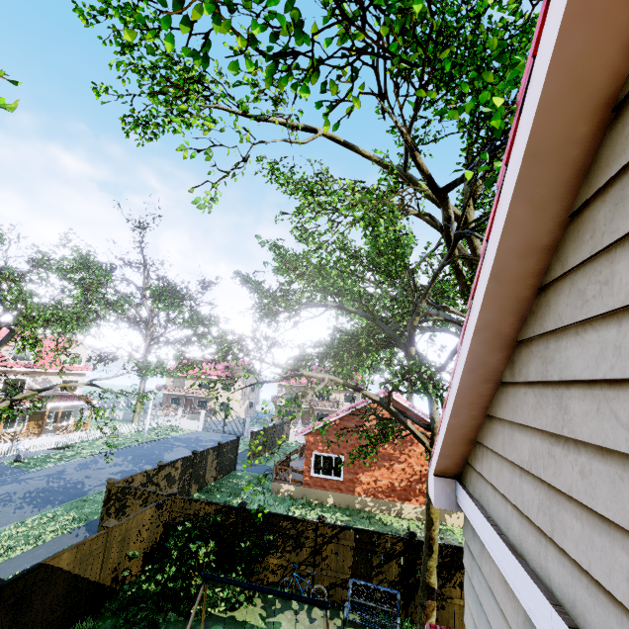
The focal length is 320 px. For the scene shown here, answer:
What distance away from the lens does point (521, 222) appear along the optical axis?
154 centimetres

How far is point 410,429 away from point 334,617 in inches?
251

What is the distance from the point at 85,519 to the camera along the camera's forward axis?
50.0 ft

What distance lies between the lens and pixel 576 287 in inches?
55.9

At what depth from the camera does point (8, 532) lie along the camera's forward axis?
1359 cm

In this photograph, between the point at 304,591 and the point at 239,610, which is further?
the point at 304,591

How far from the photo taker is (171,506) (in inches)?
491

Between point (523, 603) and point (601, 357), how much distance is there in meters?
1.48

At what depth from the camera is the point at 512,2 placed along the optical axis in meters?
9.64

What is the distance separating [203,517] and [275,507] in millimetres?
6917

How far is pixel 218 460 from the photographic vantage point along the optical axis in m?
21.9

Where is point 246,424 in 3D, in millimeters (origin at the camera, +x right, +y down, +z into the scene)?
(-8427, 13739, 39521)

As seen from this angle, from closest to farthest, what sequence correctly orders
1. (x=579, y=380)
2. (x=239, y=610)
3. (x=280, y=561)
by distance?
(x=579, y=380) → (x=239, y=610) → (x=280, y=561)

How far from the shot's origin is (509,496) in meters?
2.05

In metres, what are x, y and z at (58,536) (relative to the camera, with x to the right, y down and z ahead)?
(-10.92, 9.49, 13.57)

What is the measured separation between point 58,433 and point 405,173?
35.7m

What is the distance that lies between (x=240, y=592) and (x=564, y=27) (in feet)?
44.3

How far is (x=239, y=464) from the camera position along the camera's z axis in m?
26.5

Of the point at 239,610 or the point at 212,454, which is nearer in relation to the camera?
the point at 239,610

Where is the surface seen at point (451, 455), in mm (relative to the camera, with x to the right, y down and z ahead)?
(1356, 1392, 3133)

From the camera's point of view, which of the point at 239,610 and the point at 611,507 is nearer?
the point at 611,507

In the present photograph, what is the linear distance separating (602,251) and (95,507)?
22.2m

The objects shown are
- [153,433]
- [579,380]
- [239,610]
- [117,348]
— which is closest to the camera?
[579,380]
